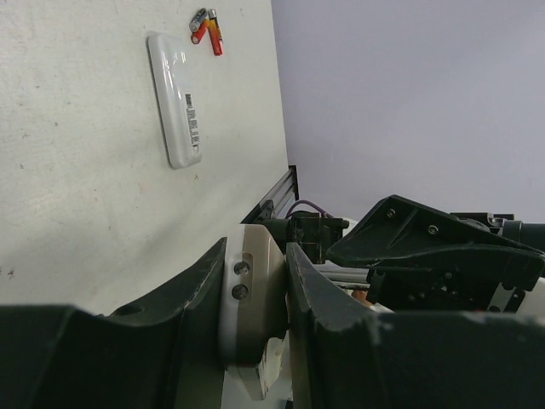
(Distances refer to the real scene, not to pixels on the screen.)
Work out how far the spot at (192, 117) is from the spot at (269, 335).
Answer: Roughly 29.7 cm.
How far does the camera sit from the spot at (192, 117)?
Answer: Roughly 35.6 cm.
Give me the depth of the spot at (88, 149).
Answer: Roughly 25.5 cm.
